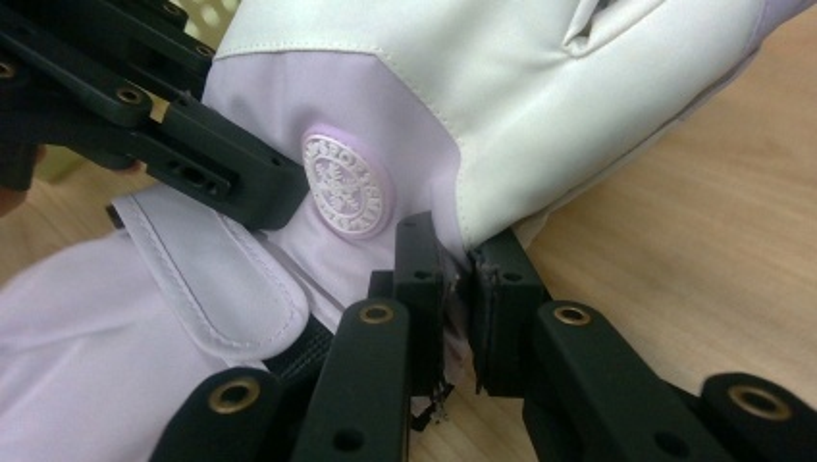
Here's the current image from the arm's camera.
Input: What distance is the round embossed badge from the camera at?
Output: about 0.096 m
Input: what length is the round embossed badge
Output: about 0.025 m
